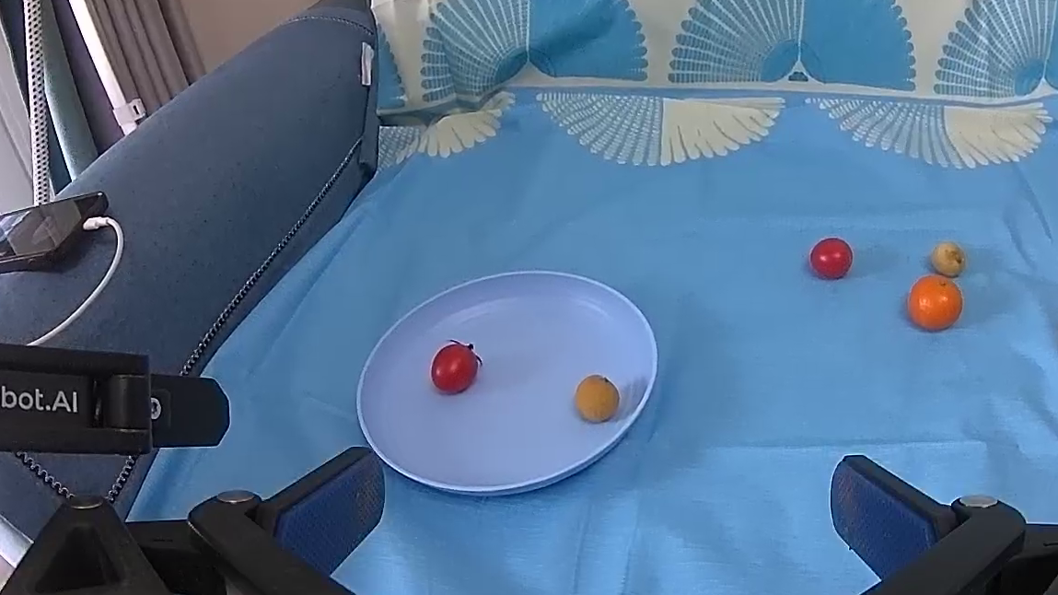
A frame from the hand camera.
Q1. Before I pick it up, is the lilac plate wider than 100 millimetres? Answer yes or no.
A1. Yes

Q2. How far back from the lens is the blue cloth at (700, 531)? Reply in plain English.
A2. About 350 millimetres.

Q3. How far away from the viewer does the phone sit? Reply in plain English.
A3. Around 366 millimetres.

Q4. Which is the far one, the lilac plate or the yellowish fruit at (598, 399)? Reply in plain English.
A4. The lilac plate, it's more distant.

